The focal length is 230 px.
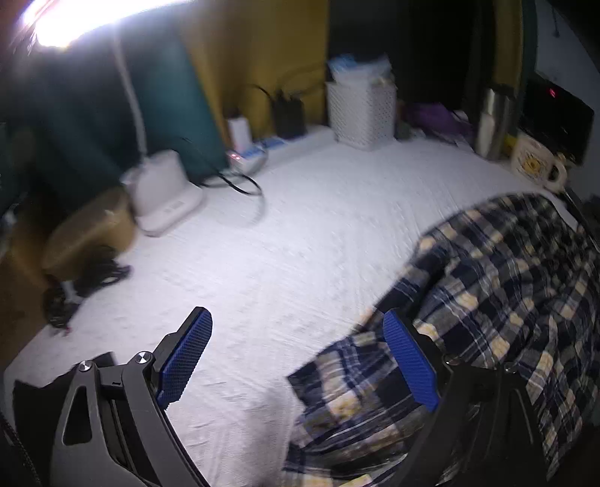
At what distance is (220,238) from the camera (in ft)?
0.796

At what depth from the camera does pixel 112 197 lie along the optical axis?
0.774 feet

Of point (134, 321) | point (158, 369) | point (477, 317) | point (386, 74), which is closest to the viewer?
point (158, 369)

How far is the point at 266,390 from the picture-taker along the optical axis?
13.7 centimetres

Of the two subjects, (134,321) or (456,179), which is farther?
(456,179)

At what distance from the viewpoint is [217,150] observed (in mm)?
314

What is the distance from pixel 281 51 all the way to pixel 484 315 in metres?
0.398

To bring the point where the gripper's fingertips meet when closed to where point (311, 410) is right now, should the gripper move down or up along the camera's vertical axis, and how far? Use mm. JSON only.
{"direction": "down", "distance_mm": 56}

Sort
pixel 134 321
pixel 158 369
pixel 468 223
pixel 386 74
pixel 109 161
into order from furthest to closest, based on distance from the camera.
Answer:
1. pixel 386 74
2. pixel 109 161
3. pixel 468 223
4. pixel 134 321
5. pixel 158 369

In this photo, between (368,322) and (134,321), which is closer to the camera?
(368,322)

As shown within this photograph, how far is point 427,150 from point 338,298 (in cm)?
34.6

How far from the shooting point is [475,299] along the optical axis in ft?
0.400

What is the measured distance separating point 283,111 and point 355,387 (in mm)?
359

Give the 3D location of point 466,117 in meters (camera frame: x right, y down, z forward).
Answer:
(0.420, -0.327, 0.382)

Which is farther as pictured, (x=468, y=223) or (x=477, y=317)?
(x=468, y=223)

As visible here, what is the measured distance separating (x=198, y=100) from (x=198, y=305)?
9.48 inches

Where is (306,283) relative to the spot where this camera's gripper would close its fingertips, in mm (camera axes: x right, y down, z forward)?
(9, -6, 66)

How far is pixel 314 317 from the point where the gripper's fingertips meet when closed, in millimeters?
49

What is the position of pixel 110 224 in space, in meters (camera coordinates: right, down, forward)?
(-0.220, -0.029, 0.206)

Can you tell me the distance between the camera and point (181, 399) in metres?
0.130

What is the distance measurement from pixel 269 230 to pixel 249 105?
0.222m

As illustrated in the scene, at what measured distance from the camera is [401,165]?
1.037 ft

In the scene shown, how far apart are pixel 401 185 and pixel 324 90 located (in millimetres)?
218

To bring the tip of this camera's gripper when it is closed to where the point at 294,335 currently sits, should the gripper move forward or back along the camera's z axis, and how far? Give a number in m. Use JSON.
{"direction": "forward", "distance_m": 0.035}

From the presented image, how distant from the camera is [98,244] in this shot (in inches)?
7.83

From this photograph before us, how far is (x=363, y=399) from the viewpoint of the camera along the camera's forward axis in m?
0.095

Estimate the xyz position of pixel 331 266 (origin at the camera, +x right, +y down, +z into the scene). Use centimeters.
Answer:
(3.1, 1.6, 20.6)
